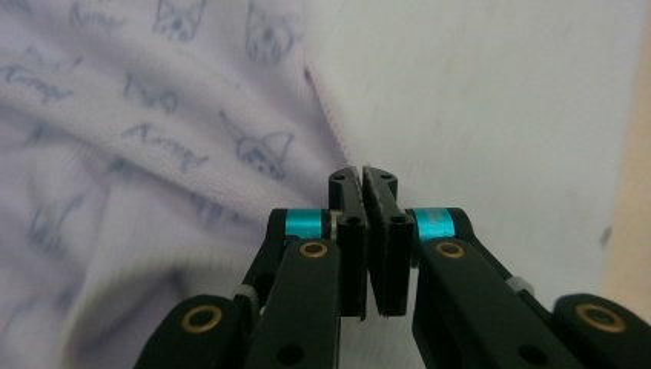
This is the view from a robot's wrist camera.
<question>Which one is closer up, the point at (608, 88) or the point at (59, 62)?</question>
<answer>the point at (608, 88)</answer>
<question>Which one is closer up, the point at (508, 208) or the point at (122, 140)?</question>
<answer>the point at (508, 208)</answer>
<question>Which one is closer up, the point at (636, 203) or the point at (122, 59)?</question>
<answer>the point at (636, 203)</answer>
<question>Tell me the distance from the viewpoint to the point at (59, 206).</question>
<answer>0.128 m</answer>
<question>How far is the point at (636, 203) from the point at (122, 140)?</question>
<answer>0.195 m</answer>
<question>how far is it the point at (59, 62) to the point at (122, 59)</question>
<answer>0.032 m</answer>
